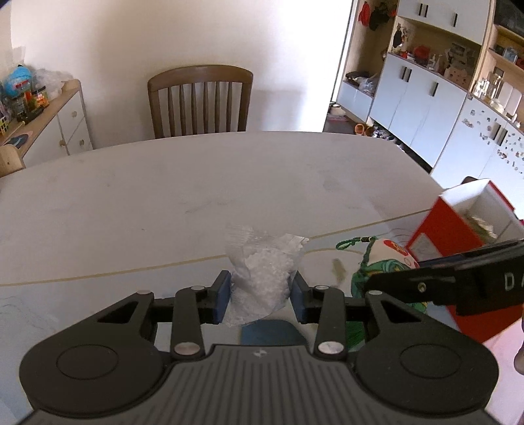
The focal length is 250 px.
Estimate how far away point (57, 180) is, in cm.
34.7
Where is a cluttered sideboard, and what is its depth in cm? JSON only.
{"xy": [434, 73], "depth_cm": 143.2}
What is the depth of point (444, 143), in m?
1.576
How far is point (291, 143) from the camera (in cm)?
49.5
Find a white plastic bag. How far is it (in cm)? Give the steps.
Location: (264, 260)
Edge pixels: (263, 317), (267, 234)
Size in the image = √((267 - 263)² + (317 - 234)²) = 83 px
Physical size ≈ 5.1 cm
Distance = focal length × physical size / size in the image = 250 × 5.1 / 83 = 15.4 cm
